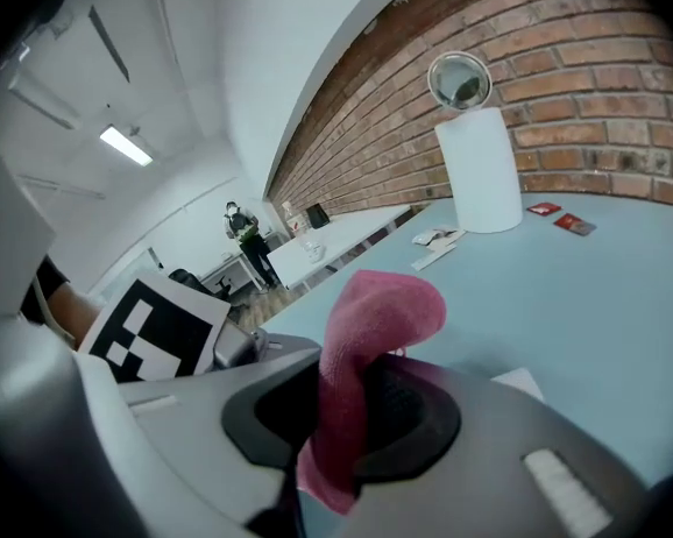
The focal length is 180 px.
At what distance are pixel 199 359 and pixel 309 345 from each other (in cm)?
8.5

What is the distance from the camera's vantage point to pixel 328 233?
882mm

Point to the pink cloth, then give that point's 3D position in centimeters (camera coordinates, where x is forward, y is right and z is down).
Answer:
(377, 309), at (9.5, 2.3, 2.2)

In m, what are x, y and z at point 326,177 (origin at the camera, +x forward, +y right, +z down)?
(1.116, -0.072, -0.623)

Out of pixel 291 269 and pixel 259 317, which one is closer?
pixel 291 269

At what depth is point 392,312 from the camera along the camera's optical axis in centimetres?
9.4

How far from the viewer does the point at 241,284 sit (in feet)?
11.00

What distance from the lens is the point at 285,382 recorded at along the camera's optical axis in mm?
67

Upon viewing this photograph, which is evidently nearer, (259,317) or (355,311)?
(355,311)

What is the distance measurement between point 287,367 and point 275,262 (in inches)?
33.43

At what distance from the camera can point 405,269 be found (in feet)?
0.99

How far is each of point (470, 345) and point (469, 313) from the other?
0.04 m

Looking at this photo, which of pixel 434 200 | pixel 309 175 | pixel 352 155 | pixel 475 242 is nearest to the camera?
pixel 475 242

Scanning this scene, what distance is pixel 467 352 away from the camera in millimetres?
135

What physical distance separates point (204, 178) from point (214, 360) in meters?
4.06

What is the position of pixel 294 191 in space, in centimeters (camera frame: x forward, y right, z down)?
(185.5, -48.3, -86.6)

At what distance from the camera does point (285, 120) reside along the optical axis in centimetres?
83.3

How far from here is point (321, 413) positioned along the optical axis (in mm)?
82
